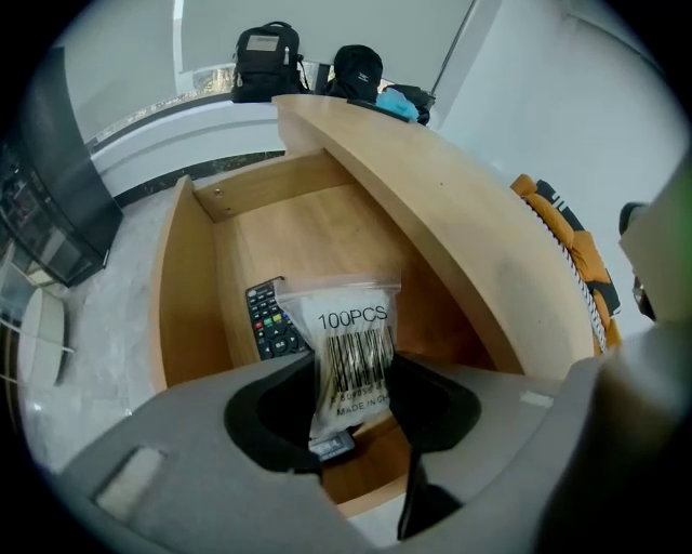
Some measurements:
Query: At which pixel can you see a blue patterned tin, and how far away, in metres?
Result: I can't answer that: there isn't a blue patterned tin in the photo.
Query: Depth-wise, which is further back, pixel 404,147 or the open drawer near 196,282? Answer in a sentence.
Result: Pixel 404,147, it's more distant.
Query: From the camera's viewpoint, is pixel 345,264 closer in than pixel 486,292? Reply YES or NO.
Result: NO
